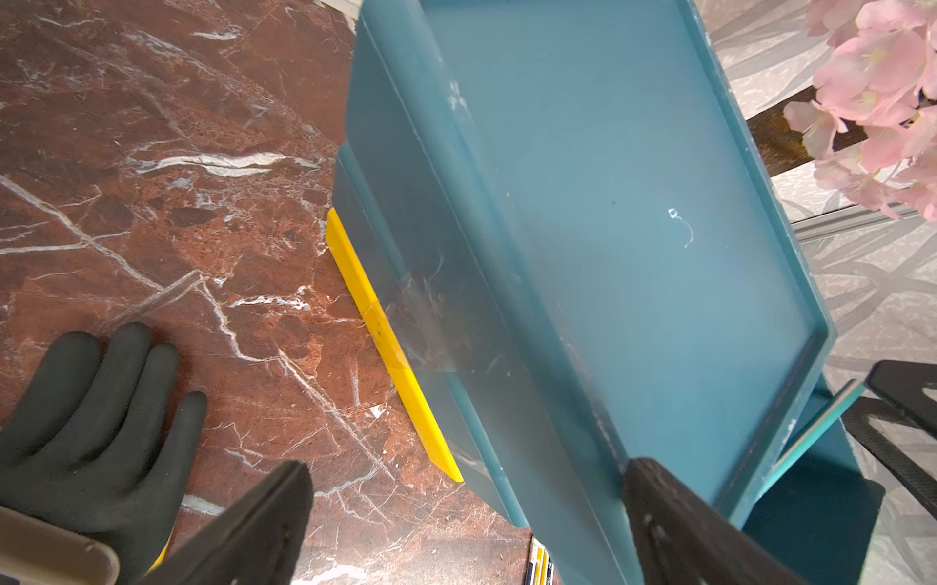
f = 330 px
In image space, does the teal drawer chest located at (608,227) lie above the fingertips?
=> Yes
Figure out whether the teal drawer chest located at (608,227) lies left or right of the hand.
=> Right
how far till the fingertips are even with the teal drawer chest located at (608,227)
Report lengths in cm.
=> 5.7 cm
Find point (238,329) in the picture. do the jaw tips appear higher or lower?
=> Lower
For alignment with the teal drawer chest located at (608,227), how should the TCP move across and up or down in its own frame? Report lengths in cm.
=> 5.3 cm right and 5.2 cm up
